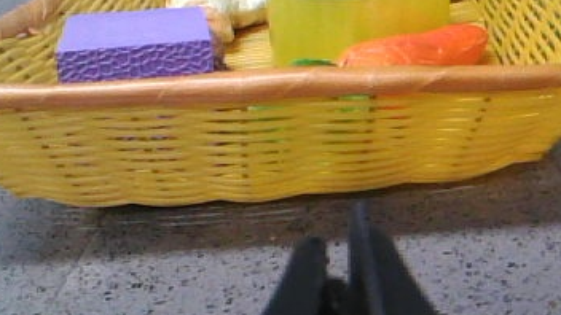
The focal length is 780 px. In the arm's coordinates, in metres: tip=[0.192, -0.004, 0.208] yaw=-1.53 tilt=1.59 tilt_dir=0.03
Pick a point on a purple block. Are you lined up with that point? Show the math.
Purple block: pixel (136, 45)
Where the gripper would land if lowered straight down: below the picture
Error right in the picture ≈ -0.082 m
Error up in the picture ≈ 0.197 m
Picture right, in the arm's axes = (cos(yaw), sin(yaw)) = (cos(-1.53), sin(-1.53)) = (0.041, -0.999)
Picture up, in the arm's axes = (-sin(yaw), cos(yaw)) = (0.999, 0.041)
Move = error right × picture right + error up × picture up = -0.082 × (0.041, -0.999) + 0.197 × (0.999, 0.041) = (0.193, 0.090) m
New position = tip + move = (0.192, -0.004) + (0.193, 0.090) = (0.385, 0.086) m
Distance to move = √(0.193² + 0.090²) = 0.213 m
Lined up (within 0.02 m)? 0.213 ≥ 0.02, so no
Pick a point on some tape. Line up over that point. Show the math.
Tape: pixel (359, 5)
Where the gripper would land if lowered straight down: below the picture
Error right in the picture ≈ 0.007 m
Error up in the picture ≈ 0.306 m
Picture right, in the arm's axes = (cos(yaw), sin(yaw)) = (cos(-1.53), sin(-1.53)) = (0.041, -0.999)
Picture up, in the arm's axes = (-sin(yaw), cos(yaw)) = (0.999, 0.041)
Move = error right × picture right + error up × picture up = 0.007 × (0.041, -0.999) + 0.306 × (0.999, 0.041) = (0.306, 0.006) m
New position = tip + move = (0.192, -0.004) + (0.306, 0.006) = (0.498, 0.002) m
Distance to move = √(0.306² + 0.006²) = 0.306 m
Lined up before the move (within 0.02 m)? 0.306 ≥ 0.02, so no
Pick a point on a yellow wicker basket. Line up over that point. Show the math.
Yellow wicker basket: pixel (273, 132)
Where the gripper would land if lowered straight down: below the picture
Error right in the picture ≈ -0.029 m
Error up in the picture ≈ 0.158 m
Picture right, in the arm's axes = (cos(yaw), sin(yaw)) = (cos(-1.53), sin(-1.53)) = (0.041, -0.999)
Picture up, in the arm's axes = (-sin(yaw), cos(yaw)) = (0.999, 0.041)
Move = error right × picture right + error up × picture up = -0.029 × (0.041, -0.999) + 0.158 × (0.999, 0.041) = (0.157, 0.035) m
New position = tip + move = (0.192, -0.004) + (0.157, 0.035) = (0.349, 0.031) m
Distance to move = √(0.157² + 0.035²) = 0.161 m
Lined up before the move (within 0.02 m)? 0.161 ≥ 0.02, so no
